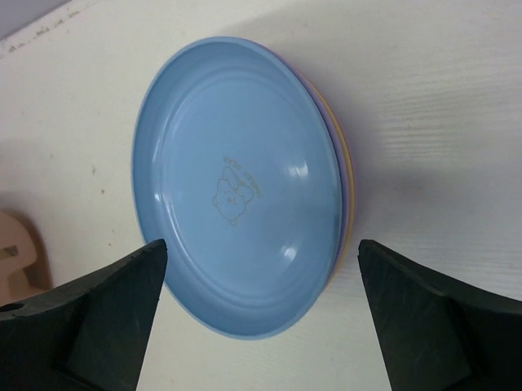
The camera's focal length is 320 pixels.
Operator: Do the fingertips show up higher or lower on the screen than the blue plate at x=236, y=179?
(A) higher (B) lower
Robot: (B)
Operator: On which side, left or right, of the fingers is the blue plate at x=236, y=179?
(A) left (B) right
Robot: (A)
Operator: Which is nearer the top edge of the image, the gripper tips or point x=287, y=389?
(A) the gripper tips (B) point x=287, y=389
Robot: (A)
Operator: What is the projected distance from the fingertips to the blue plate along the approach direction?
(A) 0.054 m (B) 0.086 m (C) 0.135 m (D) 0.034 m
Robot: (B)
